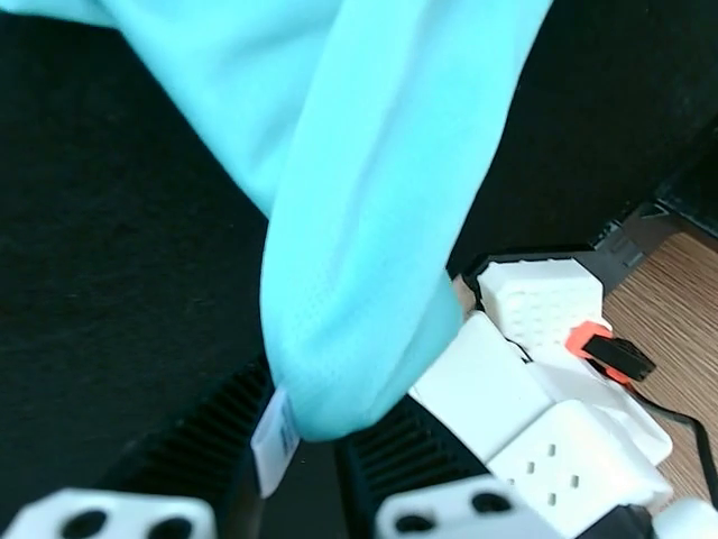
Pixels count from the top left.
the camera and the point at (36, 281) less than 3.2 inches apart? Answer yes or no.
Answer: no
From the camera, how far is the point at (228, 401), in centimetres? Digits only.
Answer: 9.9
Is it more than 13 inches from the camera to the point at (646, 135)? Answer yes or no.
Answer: no
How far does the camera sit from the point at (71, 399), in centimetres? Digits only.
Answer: 19.3
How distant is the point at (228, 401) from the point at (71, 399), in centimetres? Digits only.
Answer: 12.6
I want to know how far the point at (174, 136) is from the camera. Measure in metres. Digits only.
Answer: 0.148
